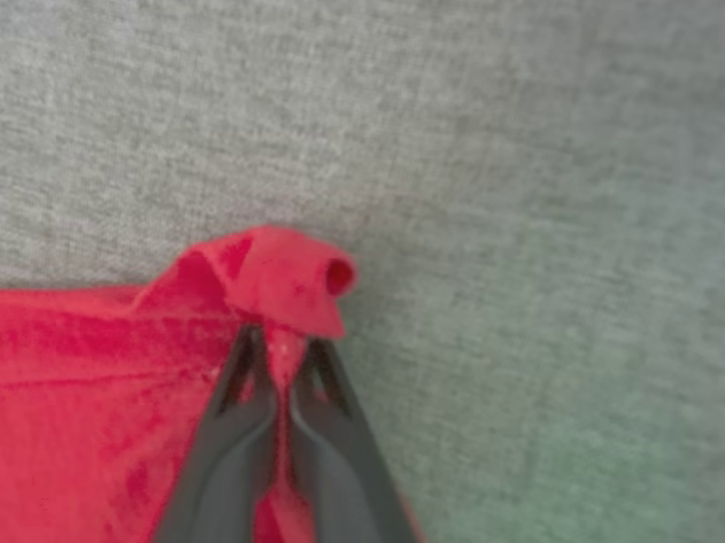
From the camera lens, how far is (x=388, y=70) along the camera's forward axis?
103mm

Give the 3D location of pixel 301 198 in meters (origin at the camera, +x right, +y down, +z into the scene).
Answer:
(-0.012, -0.014, 0.107)

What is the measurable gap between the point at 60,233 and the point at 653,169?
0.111 meters

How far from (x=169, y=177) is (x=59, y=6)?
42 millimetres

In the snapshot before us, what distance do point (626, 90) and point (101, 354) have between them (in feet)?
0.359

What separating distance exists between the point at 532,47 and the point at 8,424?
5.13 inches

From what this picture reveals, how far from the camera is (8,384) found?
115 millimetres

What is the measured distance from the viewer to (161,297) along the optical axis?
10.8 cm

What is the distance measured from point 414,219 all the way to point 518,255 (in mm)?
19

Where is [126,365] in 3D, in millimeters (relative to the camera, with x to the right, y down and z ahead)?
(-51, 20, 114)

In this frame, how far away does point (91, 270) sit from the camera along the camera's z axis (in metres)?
0.114

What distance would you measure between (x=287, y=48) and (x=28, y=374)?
0.293ft

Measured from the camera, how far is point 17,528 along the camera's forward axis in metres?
0.115

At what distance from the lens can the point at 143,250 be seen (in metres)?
0.112

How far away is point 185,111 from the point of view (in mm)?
107

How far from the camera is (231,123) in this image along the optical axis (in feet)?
0.350

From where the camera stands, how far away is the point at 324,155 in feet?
0.347

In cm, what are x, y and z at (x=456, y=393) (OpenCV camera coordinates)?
(1.7, 2.3, 10.6)
